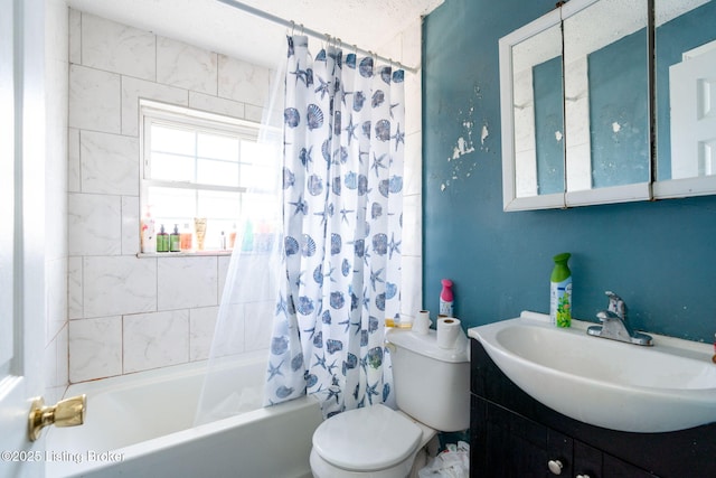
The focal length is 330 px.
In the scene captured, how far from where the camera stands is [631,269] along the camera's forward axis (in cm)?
100

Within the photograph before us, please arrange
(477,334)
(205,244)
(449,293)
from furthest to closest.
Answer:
(205,244), (449,293), (477,334)

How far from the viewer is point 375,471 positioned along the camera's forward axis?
43.4 inches

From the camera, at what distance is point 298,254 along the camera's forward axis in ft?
4.81

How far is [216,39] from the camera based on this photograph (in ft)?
6.66

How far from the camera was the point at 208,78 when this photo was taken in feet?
7.12

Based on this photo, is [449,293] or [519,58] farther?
[449,293]

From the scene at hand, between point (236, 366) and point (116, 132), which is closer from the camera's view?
point (236, 366)

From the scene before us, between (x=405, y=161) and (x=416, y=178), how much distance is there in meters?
0.14

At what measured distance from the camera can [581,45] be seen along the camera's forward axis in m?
1.12

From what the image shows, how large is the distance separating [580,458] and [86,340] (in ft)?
7.51

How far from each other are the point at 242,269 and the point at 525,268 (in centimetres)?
117

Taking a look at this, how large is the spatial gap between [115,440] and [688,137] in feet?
8.63

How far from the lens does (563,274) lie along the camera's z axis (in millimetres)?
1094

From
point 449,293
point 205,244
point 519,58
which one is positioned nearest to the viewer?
point 519,58

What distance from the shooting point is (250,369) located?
1490 millimetres

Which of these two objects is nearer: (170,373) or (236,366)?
(236,366)

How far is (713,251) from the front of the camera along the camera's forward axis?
857mm

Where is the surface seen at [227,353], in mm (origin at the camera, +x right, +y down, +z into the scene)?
(-557, 488, 1396)

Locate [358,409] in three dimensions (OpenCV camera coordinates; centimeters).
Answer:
(0, 78, 150)

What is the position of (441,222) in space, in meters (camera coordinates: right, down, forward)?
(0.43, -0.09, 1.67)

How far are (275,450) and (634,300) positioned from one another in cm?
148

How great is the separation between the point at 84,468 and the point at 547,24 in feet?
7.31
